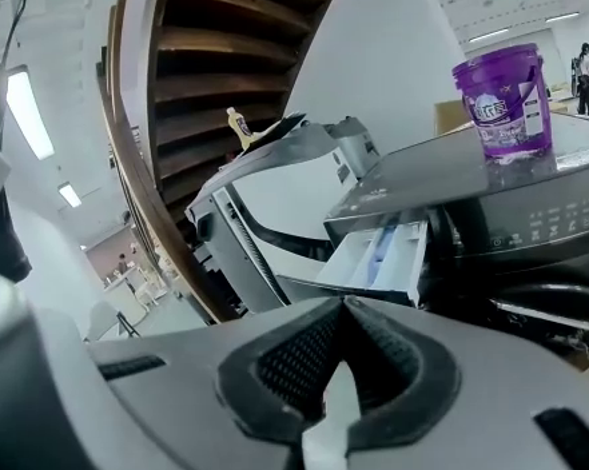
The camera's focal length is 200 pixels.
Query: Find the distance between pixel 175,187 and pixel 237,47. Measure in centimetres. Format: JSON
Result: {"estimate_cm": 113.0}
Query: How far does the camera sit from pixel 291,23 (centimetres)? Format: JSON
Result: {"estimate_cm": 99.6}
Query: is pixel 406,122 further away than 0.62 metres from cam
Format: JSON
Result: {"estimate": true}
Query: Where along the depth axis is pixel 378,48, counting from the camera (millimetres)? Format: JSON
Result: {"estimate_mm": 1029}
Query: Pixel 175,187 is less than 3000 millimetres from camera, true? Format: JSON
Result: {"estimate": true}
